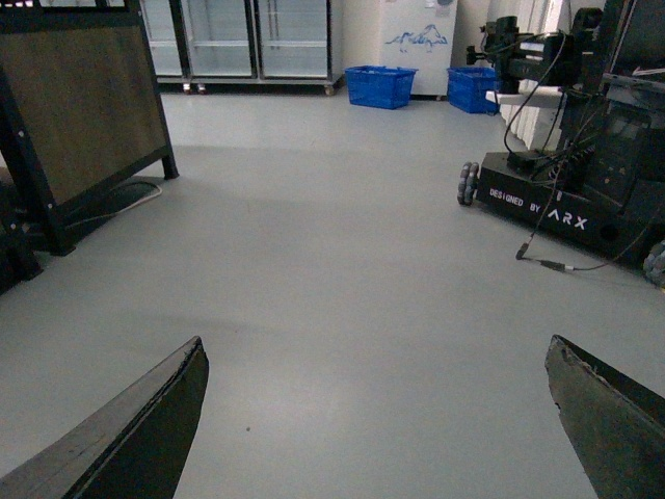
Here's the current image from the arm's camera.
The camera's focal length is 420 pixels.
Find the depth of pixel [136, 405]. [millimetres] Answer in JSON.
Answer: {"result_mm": 74}
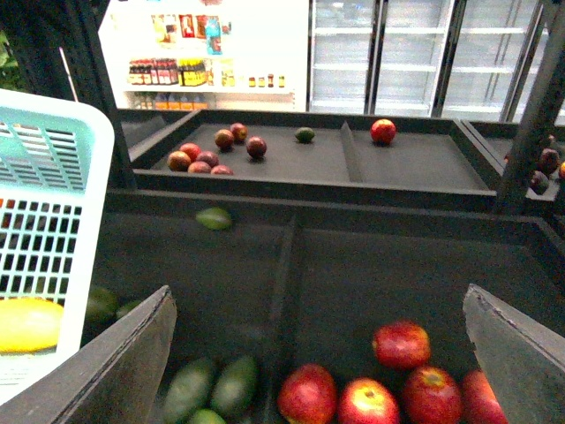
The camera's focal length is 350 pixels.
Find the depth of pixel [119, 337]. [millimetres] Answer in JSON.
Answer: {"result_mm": 76}
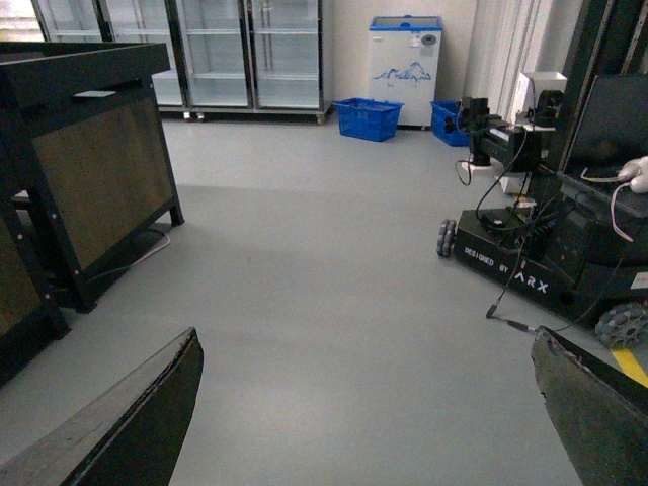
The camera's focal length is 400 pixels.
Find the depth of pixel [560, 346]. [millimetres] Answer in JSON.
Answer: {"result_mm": 89}
